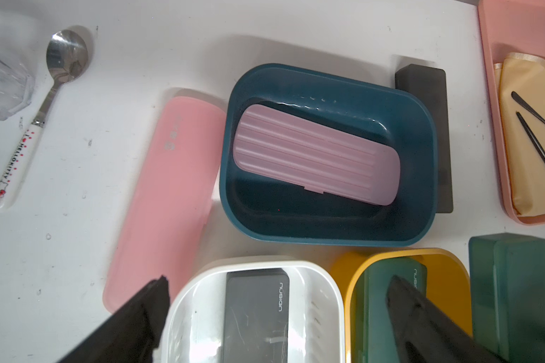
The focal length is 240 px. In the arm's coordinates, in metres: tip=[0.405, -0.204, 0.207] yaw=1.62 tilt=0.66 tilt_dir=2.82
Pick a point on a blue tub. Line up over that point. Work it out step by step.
Blue tub: pixel (418, 153)
Spot straight below the gripper: (240, 232)
Gap right in the picture ≈ 0.218 m
Gap up in the picture ≈ 0.077 m
Picture right, in the arm's axes = (cos(yaw), sin(yaw)) = (cos(1.62), sin(1.62)) = (-0.049, 0.999)
Picture up, in the arm's axes = (-sin(yaw), cos(yaw)) = (-0.999, -0.049)
Move = gap right × picture right + gap up × picture up = 0.218 × (-0.049, 0.999) + 0.077 × (-0.999, -0.049) = (-0.088, 0.214) m
Goal = tip + move = (0.405, -0.204) + (-0.088, 0.214) = (0.317, 0.010) m
Distance to move = √((-0.088)² + 0.214²) = 0.231 m
Already lined up (within 0.02 m)? 0.231 ≥ 0.02, so no
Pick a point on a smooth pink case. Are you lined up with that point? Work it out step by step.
Smooth pink case: pixel (164, 196)
Spot straight below the gripper: (240, 232)
Gap right in the picture ≈ -0.075 m
Gap up in the picture ≈ 0.030 m
Picture right, in the arm's axes = (cos(yaw), sin(yaw)) = (cos(1.62), sin(1.62)) = (-0.049, 0.999)
Picture up, in the arm's axes = (-sin(yaw), cos(yaw)) = (-0.999, -0.049)
Move = gap right × picture right + gap up × picture up = -0.075 × (-0.049, 0.999) + 0.030 × (-0.999, -0.049) = (-0.026, -0.076) m
Goal = tip + move = (0.405, -0.204) + (-0.026, -0.076) = (0.379, -0.280) m
Distance to move = √((-0.026)² + (-0.076)²) = 0.080 m
Lined up (within 0.02 m)? 0.080 ≥ 0.02, so no
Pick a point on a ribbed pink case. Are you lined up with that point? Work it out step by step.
Ribbed pink case: pixel (314, 156)
Spot straight below the gripper: (240, 232)
Gap right in the picture ≈ 0.089 m
Gap up in the picture ≈ 0.073 m
Picture right, in the arm's axes = (cos(yaw), sin(yaw)) = (cos(1.62), sin(1.62)) = (-0.049, 0.999)
Picture up, in the arm's axes = (-sin(yaw), cos(yaw)) = (-0.999, -0.049)
Move = gap right × picture right + gap up × picture up = 0.089 × (-0.049, 0.999) + 0.073 × (-0.999, -0.049) = (-0.077, 0.085) m
Goal = tip + move = (0.405, -0.204) + (-0.077, 0.085) = (0.328, -0.119) m
Distance to move = √((-0.077)² + 0.085²) = 0.115 m
Lined up (within 0.02 m)? 0.115 ≥ 0.02, so no
